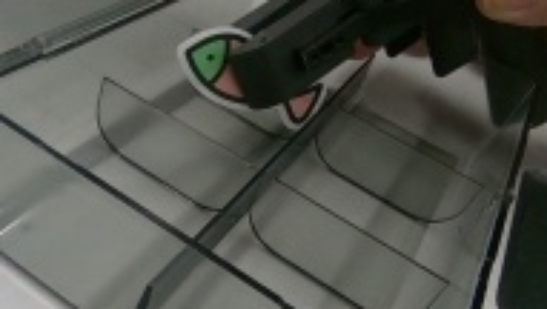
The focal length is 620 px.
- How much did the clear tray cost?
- I can't tell its price from the photo.
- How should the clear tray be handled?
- Hold it gently by its outer edges, since thin clear material may crack or scratch.
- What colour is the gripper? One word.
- Black
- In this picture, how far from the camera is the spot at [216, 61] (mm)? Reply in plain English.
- Depth: 205 mm.
